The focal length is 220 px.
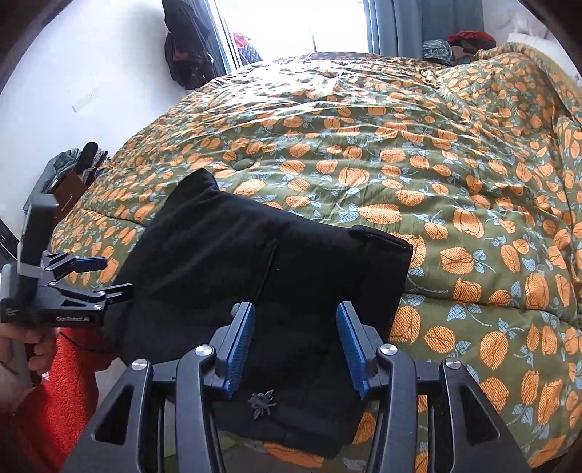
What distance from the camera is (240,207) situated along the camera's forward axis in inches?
8.65

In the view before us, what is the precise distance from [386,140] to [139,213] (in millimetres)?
494

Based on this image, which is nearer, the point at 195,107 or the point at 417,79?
the point at 417,79

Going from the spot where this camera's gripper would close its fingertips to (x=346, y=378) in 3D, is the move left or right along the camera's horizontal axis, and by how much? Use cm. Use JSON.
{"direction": "right", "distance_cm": 3.2}

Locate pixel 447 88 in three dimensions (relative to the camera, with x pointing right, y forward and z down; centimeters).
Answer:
(53.0, 47.8, -56.2)

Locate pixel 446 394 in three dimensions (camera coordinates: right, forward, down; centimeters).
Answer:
(4.9, 4.9, 4.7)

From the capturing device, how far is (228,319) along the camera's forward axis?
162 mm

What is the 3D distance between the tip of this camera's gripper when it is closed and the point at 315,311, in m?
0.03

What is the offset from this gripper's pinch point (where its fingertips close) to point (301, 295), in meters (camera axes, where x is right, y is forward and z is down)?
(0.004, 0.027, -0.004)

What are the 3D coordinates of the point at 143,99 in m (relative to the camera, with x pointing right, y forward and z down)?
(-1.577, 1.530, -1.585)

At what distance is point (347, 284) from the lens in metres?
0.15

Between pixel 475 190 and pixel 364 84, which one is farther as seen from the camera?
pixel 364 84

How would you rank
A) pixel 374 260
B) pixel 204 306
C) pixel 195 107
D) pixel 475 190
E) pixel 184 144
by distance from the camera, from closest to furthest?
pixel 374 260, pixel 204 306, pixel 475 190, pixel 184 144, pixel 195 107

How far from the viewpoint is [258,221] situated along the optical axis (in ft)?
0.64

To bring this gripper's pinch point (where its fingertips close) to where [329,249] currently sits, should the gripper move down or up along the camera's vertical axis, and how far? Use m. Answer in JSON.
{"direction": "up", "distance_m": 0.037}

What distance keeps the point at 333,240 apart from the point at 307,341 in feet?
0.24

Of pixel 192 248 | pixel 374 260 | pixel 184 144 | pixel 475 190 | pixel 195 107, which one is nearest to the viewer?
pixel 374 260

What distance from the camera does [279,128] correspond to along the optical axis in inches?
16.98

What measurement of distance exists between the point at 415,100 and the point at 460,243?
549 millimetres

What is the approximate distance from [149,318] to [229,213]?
141 millimetres

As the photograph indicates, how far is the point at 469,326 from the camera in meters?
0.15

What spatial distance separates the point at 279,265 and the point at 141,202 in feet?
1.27

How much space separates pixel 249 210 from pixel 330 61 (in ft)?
4.25

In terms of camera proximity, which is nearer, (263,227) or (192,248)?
(263,227)

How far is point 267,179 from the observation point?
338 mm

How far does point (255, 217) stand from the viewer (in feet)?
0.66

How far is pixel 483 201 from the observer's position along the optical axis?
24.5cm
